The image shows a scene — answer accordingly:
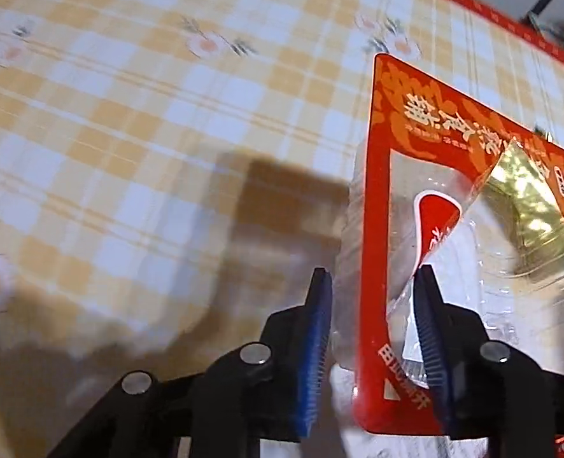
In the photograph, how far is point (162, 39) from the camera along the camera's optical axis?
271 mm

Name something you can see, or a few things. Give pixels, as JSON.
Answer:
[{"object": "red-framed packet", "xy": [474, 235]}]

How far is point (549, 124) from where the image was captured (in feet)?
1.086

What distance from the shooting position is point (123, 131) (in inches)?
9.28

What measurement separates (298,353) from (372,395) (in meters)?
0.026

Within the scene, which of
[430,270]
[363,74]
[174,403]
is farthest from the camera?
[363,74]

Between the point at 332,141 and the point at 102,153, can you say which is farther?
the point at 332,141

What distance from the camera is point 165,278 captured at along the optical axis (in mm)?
209

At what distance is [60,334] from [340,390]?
0.148 meters

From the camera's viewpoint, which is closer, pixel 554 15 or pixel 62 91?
pixel 62 91

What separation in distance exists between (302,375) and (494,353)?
0.130ft

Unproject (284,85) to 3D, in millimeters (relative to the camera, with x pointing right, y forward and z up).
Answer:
(-1, 276, 104)

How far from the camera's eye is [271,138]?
0.256m

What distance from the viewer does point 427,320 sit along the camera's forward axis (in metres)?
0.087

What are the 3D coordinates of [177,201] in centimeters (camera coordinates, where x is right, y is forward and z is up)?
(-6.2, 22.7, 1.5)

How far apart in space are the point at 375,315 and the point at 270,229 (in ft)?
0.452

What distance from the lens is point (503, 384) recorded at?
2.42 inches

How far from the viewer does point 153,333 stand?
19.7 centimetres
